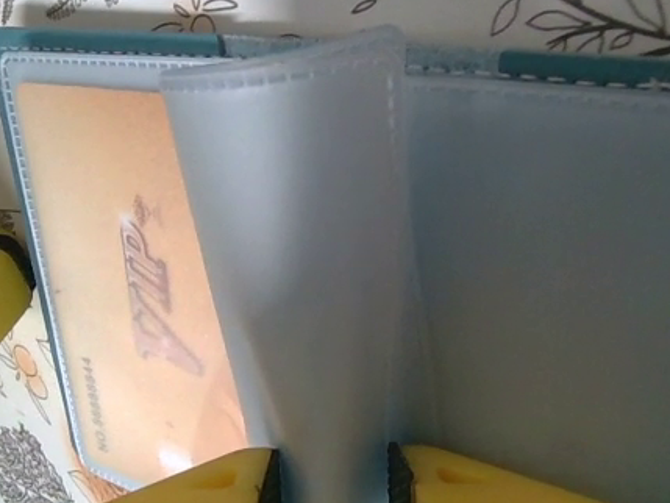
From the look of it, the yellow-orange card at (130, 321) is 0.116 m from the camera.
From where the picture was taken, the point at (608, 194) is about 0.069 m away.
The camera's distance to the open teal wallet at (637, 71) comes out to 0.064 m.
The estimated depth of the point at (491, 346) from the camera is 0.083 m.
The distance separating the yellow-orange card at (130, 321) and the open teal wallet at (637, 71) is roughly 0.094 m.
